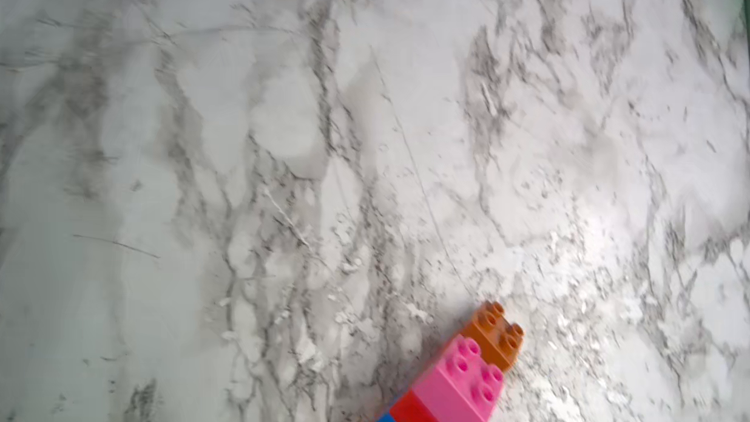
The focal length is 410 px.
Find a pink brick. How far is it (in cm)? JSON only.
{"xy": [459, 387], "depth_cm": 17.6}
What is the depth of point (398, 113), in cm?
27.5
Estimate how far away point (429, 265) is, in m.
0.254
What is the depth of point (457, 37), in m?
0.294
